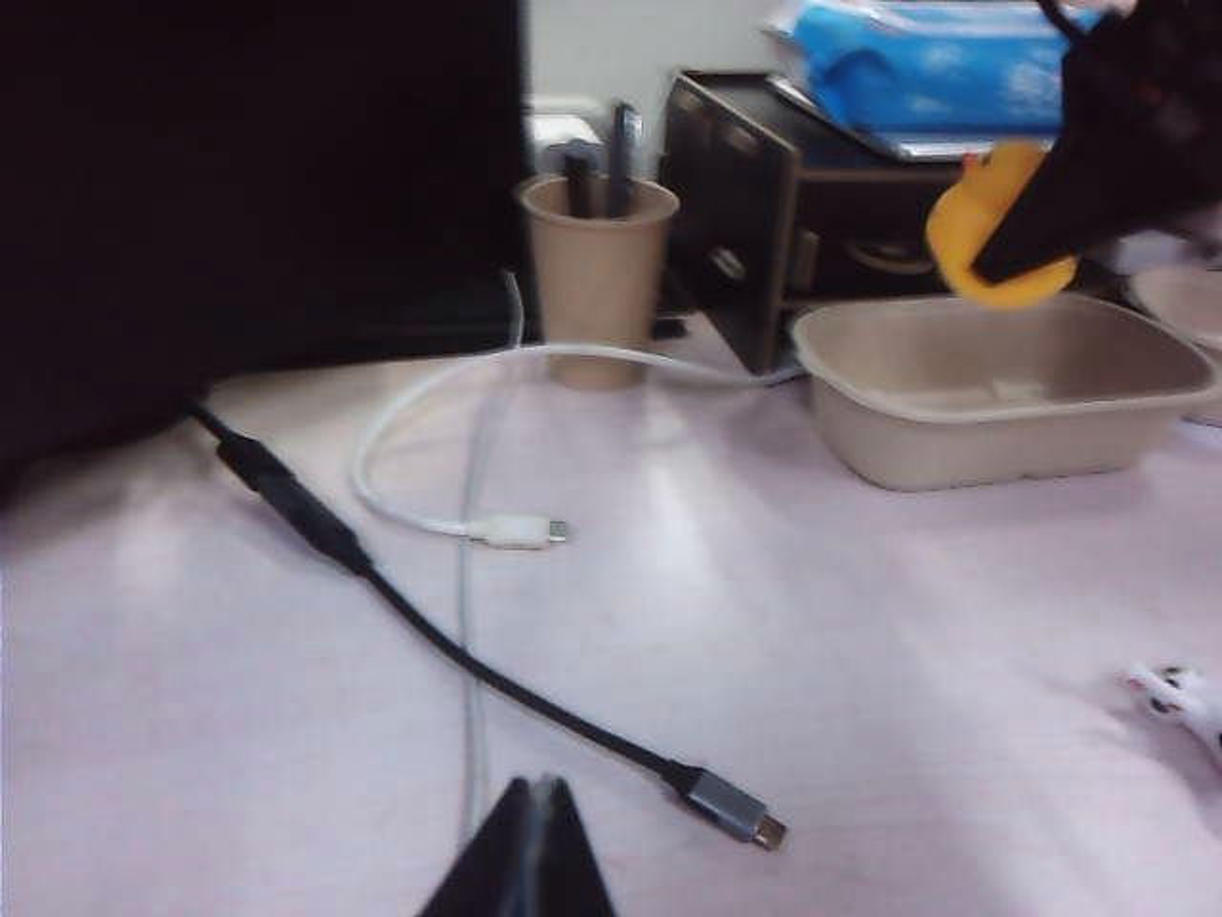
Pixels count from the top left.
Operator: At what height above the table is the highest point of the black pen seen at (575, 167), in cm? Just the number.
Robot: 12.0
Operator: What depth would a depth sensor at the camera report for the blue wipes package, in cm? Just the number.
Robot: 41.9
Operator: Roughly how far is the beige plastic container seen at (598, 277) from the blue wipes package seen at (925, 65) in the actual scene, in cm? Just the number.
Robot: 18.8
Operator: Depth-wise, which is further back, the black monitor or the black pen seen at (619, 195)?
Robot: black pen
